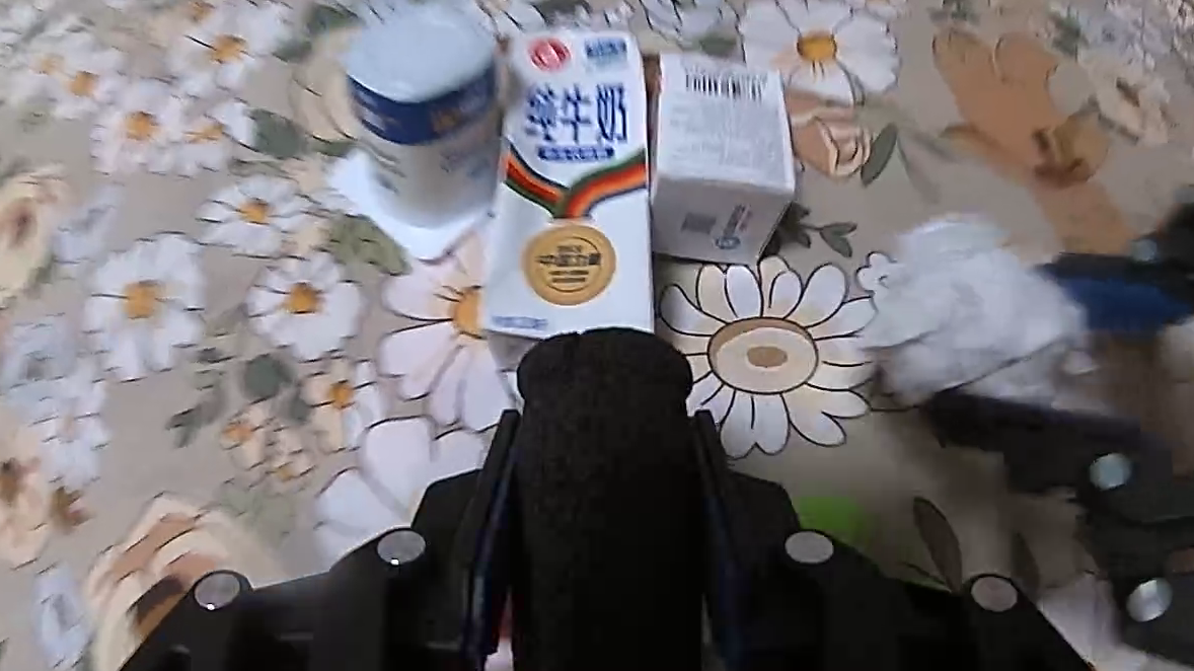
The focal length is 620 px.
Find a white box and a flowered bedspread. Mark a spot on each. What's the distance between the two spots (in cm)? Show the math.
White box: pixel (726, 164), depth ≈ 18.2 cm
Flowered bedspread: pixel (106, 353), depth ≈ 18.9 cm
Difference across the image ≈ 24.8 cm
Depth difference = 18.9 - 18.2 = 0.7 cm
Distance = √(difference across the image² + depth difference²) = √(24.8² + 0.7²) = 24.8 cm
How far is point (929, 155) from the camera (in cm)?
23.6
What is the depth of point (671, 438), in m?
0.099
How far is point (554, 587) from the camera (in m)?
0.083
